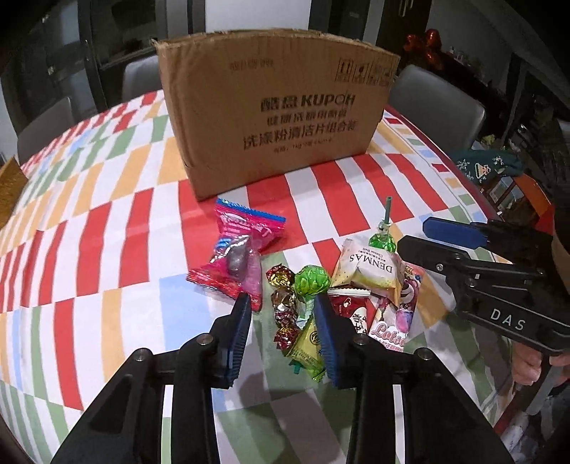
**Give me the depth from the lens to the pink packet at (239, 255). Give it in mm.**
151 millimetres

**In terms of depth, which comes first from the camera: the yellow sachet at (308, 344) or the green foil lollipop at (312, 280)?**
The yellow sachet

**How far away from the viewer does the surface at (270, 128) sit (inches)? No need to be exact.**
7 inches

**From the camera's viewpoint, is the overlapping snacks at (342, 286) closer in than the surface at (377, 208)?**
Yes

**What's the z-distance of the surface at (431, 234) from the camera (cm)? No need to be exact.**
16 centimetres

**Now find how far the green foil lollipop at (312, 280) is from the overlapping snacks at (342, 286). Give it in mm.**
24 millimetres

